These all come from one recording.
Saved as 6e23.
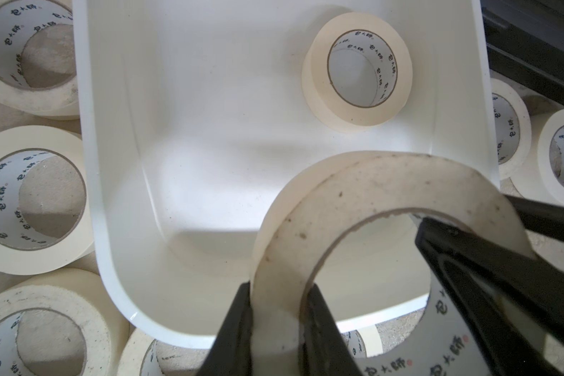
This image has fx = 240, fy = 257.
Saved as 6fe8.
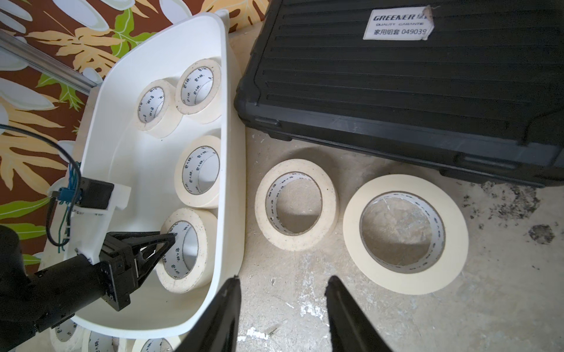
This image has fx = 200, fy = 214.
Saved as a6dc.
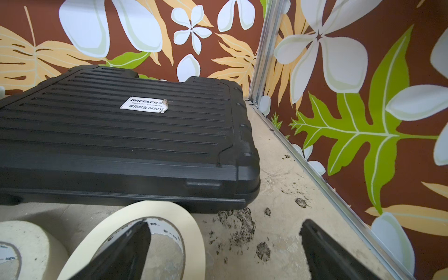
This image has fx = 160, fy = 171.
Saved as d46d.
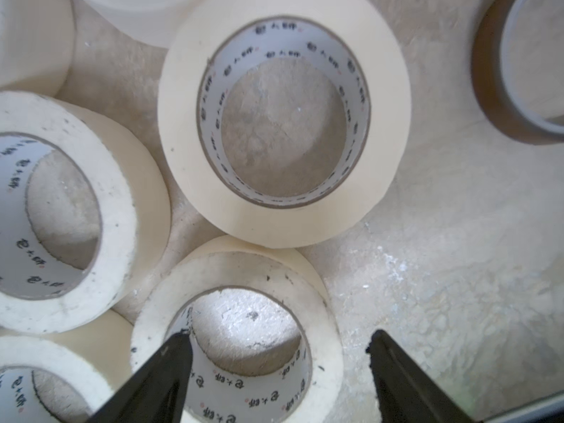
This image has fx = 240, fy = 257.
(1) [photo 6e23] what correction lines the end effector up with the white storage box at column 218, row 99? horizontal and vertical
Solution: 2.7 in to the left; 1.0 in up
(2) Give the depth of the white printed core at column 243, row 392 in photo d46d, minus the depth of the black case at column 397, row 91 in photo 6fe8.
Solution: -2.0 in
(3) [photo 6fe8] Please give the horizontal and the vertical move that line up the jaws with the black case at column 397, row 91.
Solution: 4.7 in to the right; 2.7 in up
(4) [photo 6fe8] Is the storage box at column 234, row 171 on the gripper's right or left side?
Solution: left
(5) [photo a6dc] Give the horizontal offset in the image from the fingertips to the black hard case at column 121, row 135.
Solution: 4.9 in to the left
